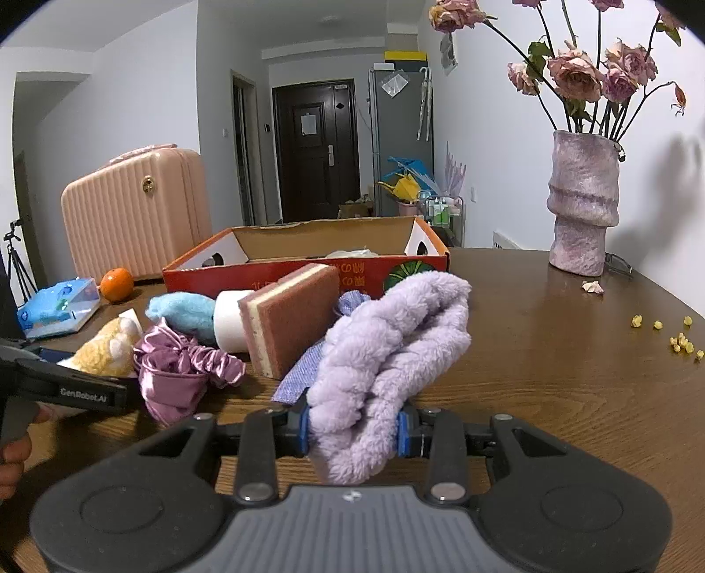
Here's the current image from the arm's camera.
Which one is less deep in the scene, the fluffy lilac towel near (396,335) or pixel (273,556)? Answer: pixel (273,556)
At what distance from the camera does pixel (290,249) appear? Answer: approx. 21.6 inches
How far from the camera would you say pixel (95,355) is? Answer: approx. 8.2 inches
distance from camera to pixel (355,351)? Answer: approx. 4.4 inches
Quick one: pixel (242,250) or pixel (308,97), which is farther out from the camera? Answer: pixel (308,97)
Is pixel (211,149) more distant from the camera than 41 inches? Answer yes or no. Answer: yes
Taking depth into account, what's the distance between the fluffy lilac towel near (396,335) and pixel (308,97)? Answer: approx. 193.0 inches
